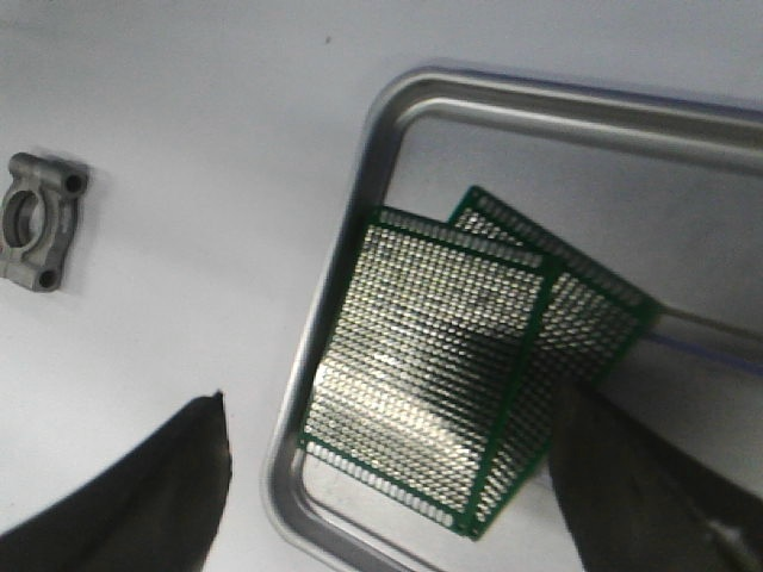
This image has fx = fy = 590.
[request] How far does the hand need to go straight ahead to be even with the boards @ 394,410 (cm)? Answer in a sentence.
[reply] The approach depth from the fingertips to the boards @ 394,410 is about 5.4 cm.
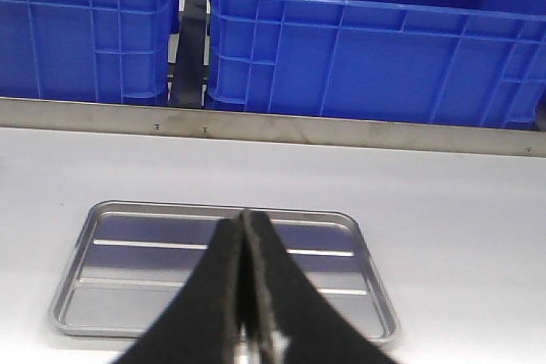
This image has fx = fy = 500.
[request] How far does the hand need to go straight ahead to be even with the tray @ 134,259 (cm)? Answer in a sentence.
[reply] The approach depth from the fingertips to the tray @ 134,259 is about 23.3 cm.
